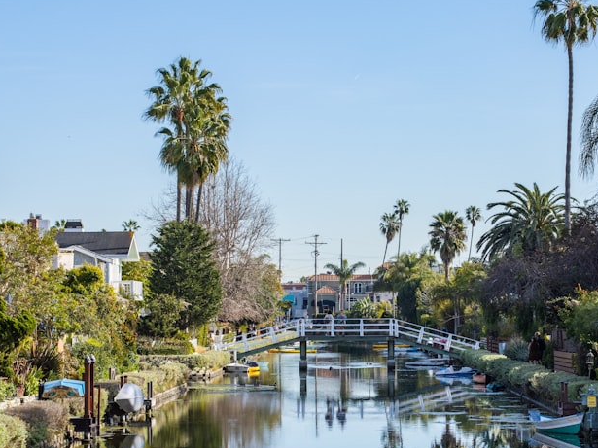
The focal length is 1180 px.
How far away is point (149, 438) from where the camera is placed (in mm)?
41608

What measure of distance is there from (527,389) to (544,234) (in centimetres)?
1905

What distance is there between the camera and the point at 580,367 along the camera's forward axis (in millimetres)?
50173

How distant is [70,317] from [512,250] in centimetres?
3633

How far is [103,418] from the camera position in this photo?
148ft

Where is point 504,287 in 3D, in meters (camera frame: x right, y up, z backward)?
(10.95, -3.38, -62.69)

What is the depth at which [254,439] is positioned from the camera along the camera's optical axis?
42025mm

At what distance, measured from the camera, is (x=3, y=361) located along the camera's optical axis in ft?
101

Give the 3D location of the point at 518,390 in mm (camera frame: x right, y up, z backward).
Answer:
(11058, -8370, -59047)

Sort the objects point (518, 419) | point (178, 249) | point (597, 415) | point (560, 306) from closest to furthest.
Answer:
point (597, 415) → point (518, 419) → point (560, 306) → point (178, 249)

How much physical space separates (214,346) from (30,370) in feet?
114

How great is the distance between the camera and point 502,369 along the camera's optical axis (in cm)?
6228

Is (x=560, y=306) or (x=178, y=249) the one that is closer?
(x=560, y=306)

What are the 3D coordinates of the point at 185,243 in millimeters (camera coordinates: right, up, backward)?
(-6625, -1134, -68986)

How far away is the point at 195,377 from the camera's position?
67.4 metres

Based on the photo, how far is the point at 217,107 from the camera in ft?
249

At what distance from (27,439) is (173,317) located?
32.7m

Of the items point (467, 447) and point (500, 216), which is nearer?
point (467, 447)

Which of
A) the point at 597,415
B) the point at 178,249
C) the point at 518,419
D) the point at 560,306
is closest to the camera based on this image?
the point at 597,415

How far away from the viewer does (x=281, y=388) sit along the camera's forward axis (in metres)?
66.4

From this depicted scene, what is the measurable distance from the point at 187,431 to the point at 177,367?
17.9 m

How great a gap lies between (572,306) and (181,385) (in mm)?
21395

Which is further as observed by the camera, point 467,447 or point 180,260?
point 180,260
